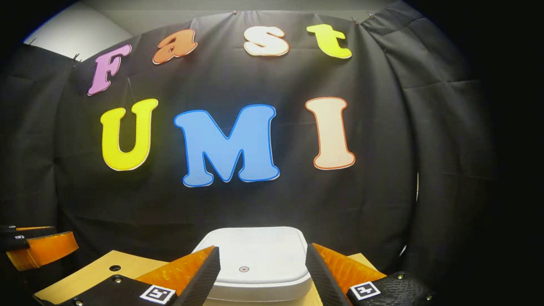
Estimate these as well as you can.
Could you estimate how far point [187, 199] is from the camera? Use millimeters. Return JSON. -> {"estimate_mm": 572}
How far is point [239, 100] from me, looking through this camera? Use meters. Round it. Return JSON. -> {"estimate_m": 0.60}
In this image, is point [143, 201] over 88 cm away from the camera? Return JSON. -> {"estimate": false}
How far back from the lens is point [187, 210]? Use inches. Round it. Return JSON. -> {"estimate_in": 22}
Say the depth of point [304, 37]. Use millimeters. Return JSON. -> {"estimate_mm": 653}
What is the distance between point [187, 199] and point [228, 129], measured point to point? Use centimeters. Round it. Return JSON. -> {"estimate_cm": 32}
